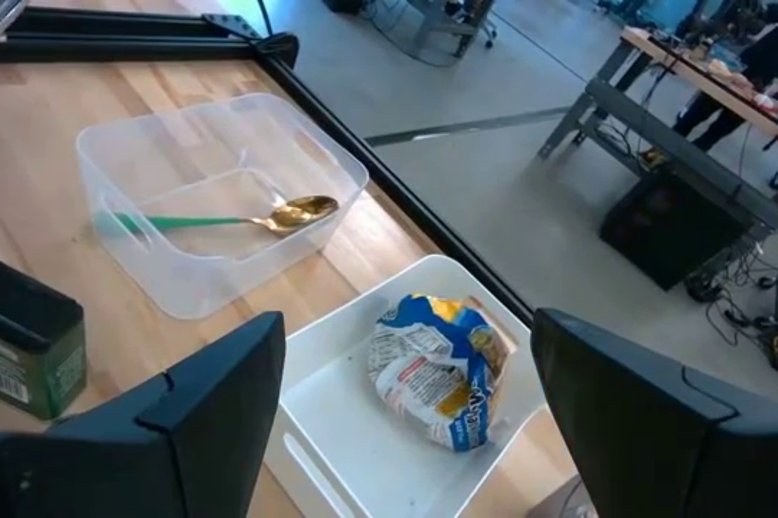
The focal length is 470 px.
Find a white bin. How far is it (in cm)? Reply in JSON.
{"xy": [215, 158], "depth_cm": 47.2}
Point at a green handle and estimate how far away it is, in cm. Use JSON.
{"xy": [173, 223], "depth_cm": 39.8}
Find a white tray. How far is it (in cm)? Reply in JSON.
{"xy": [356, 466], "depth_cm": 32.0}
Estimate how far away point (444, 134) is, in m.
2.68
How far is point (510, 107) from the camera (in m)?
3.35
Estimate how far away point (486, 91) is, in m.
3.36
